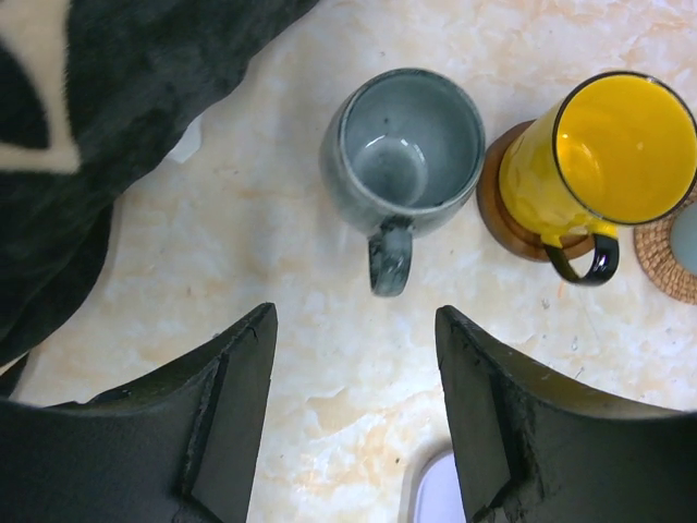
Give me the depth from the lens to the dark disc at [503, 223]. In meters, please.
0.313
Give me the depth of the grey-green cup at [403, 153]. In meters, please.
0.300
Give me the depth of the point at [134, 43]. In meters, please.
0.166
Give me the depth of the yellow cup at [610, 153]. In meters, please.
0.290
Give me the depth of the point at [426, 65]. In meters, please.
0.326
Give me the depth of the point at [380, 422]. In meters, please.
0.308
